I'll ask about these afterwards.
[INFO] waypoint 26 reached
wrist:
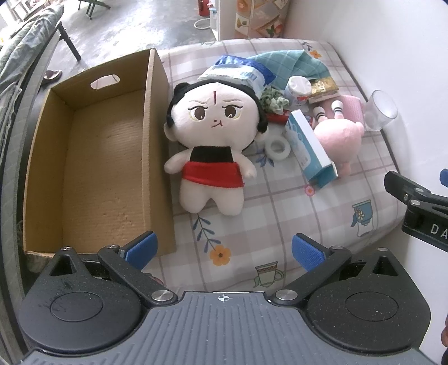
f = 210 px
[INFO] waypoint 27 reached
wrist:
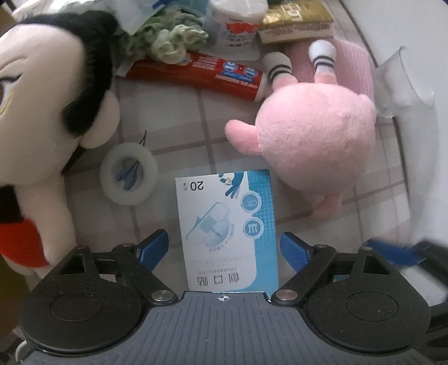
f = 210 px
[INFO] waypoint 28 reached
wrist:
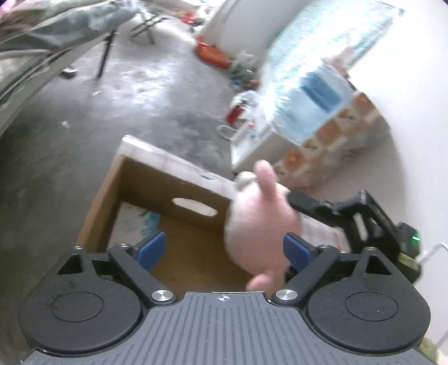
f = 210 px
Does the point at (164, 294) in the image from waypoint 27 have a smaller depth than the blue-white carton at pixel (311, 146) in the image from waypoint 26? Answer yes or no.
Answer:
yes
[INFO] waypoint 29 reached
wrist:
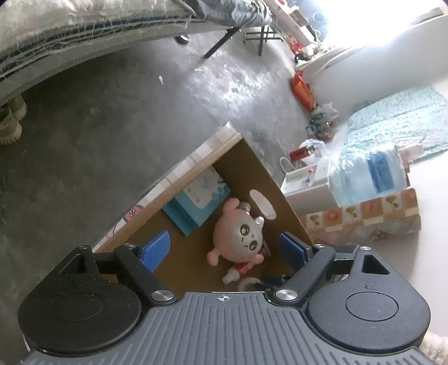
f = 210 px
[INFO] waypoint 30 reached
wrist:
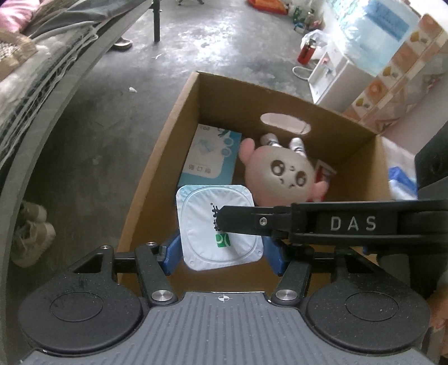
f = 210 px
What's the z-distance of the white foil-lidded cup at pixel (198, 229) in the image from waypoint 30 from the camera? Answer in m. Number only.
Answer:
0.124
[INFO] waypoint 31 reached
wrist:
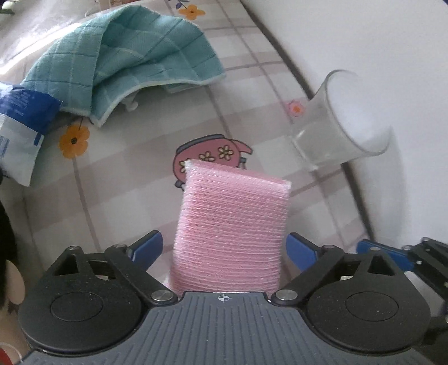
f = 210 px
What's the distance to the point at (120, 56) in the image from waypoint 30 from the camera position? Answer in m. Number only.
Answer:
0.914
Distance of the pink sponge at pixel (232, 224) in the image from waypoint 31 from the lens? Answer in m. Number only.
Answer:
0.118
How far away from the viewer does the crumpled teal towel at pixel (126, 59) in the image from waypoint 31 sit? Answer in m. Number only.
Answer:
0.145
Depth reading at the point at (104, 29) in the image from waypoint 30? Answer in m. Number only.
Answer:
0.483
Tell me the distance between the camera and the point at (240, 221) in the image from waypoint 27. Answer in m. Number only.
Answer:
0.123
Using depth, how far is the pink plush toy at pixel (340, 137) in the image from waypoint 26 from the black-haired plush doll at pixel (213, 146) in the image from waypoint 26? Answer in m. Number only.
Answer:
0.212
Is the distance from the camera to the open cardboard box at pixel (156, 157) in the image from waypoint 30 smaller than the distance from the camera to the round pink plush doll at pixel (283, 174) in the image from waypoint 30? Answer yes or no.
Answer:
yes
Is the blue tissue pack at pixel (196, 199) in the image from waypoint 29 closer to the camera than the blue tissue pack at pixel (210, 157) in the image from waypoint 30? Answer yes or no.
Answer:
no
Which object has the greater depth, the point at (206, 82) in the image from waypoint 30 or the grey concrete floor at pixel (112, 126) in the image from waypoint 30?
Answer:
grey concrete floor at pixel (112, 126) in the image from waypoint 30
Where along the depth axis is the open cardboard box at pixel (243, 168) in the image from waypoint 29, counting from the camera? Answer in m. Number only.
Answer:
0.377
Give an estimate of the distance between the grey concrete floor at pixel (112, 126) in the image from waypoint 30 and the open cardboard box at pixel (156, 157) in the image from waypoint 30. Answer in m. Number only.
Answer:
0.726
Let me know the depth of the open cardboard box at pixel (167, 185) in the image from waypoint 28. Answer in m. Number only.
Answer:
0.300
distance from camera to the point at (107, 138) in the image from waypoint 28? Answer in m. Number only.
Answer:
0.827
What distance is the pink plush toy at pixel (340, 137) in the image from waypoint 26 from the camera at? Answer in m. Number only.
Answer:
0.308
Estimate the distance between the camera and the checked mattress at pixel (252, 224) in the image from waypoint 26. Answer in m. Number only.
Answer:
0.337
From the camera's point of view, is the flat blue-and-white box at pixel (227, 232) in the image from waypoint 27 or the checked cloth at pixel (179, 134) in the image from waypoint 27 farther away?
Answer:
checked cloth
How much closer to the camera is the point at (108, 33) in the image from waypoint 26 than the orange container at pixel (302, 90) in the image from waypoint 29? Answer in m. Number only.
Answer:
0.835
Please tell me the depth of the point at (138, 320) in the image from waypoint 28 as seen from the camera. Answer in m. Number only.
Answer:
0.045
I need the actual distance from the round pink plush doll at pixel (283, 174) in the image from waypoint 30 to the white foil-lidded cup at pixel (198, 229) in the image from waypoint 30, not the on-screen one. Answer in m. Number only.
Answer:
0.146
